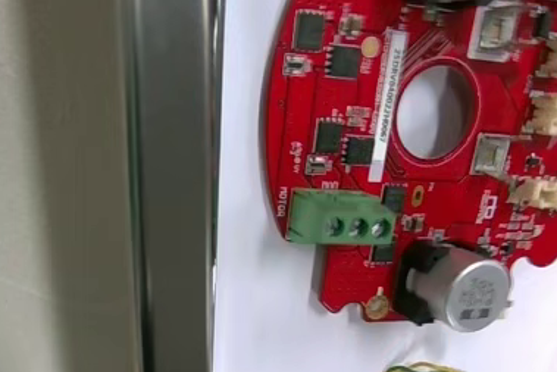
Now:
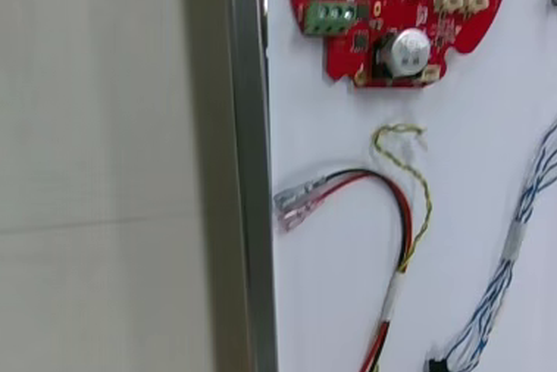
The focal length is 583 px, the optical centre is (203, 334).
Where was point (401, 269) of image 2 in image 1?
out of view
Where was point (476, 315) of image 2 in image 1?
out of view
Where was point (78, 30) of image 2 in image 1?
out of view
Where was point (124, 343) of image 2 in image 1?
out of view
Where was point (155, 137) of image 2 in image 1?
out of view
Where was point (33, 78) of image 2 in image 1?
out of view
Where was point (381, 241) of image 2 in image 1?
out of view
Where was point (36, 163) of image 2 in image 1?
out of view
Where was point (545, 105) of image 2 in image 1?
out of view
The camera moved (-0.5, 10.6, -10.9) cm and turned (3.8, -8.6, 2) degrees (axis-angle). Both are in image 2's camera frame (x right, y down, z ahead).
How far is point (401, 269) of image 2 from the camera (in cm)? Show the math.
Match in image 1: out of view, so can't triangulate
Estimated depth ≈ 27.5 cm
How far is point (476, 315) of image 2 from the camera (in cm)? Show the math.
Match in image 1: out of view, so can't triangulate
Estimated depth ≈ 29.8 cm
